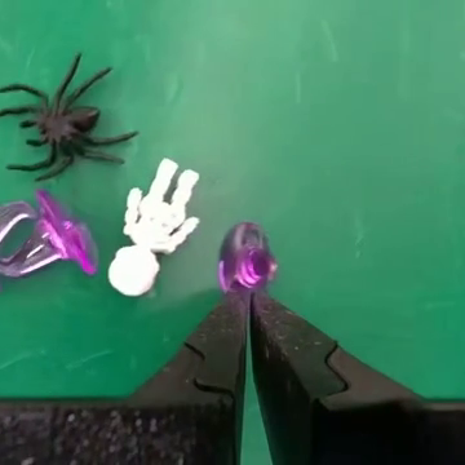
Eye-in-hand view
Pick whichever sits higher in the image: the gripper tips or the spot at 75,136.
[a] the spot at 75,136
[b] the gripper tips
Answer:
a
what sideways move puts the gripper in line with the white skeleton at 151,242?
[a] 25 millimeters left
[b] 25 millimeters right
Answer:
a
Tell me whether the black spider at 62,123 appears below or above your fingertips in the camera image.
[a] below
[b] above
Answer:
b
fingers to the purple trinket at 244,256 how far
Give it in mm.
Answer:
15 millimeters
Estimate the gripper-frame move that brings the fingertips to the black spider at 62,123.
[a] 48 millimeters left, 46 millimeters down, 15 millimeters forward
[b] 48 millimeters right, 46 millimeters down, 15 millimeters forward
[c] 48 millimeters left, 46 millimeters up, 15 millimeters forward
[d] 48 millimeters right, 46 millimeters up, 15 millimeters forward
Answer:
c
